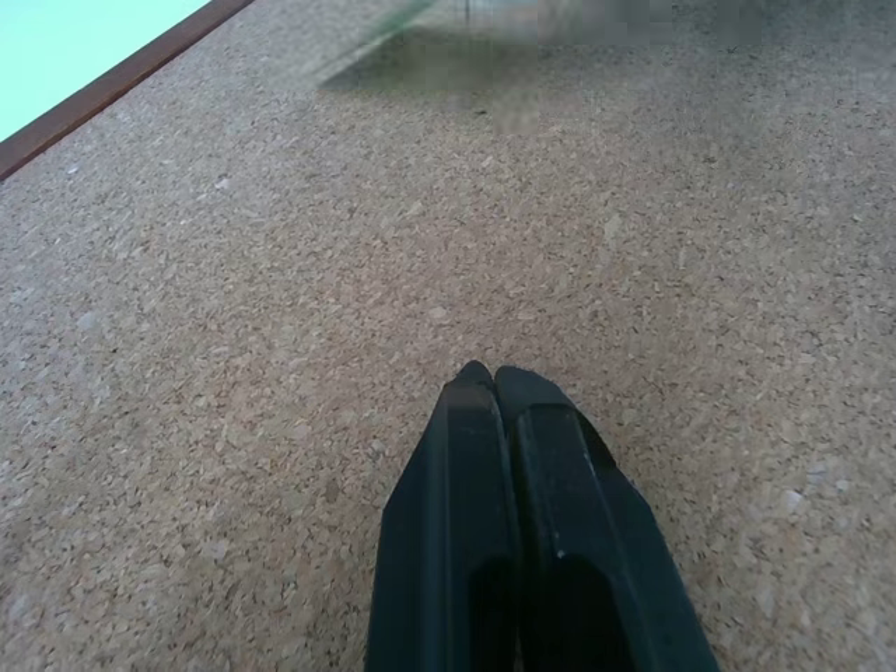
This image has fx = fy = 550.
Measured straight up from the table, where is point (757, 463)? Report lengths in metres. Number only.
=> 0.000
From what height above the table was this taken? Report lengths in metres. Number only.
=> 0.093
